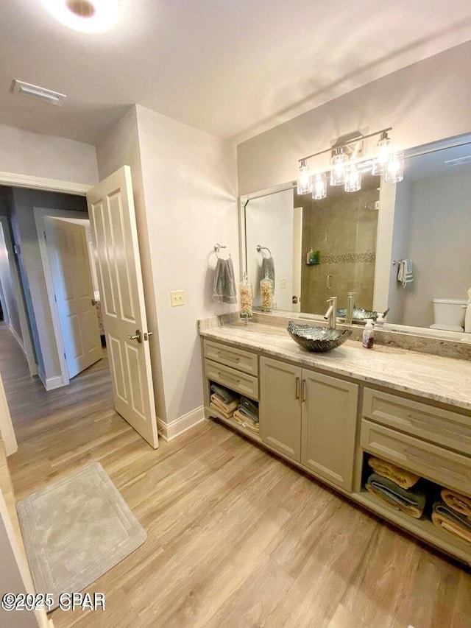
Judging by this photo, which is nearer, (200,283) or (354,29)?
(354,29)

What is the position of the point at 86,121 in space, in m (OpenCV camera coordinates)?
(-1.07, -1.38, 1.88)

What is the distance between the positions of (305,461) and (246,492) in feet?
1.39

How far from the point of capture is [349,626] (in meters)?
1.04

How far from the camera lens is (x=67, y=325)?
3.40 metres

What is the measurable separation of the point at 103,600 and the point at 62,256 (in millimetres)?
3385

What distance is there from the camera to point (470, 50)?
1.29 meters

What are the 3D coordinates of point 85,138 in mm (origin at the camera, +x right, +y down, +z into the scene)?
(-1221, -1421, 2125)

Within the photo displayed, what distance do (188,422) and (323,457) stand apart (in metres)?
1.18

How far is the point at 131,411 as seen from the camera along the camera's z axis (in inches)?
90.5

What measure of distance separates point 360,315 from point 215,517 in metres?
1.58

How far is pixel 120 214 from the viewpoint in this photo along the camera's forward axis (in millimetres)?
1843

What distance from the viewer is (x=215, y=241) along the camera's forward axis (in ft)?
7.60

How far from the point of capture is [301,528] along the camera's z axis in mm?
1433

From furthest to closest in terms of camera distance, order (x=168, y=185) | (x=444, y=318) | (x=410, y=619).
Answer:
(x=168, y=185)
(x=444, y=318)
(x=410, y=619)

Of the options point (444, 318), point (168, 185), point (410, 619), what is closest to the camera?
point (410, 619)

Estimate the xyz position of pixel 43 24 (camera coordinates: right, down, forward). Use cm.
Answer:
(-81, -122, 111)

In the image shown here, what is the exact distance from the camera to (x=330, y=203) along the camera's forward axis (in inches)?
77.0

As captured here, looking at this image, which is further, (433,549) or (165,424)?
(165,424)

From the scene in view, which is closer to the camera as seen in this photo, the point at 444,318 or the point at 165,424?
the point at 444,318

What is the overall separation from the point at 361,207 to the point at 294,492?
193cm

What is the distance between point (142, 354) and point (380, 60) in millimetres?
2293

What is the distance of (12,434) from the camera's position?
206 cm
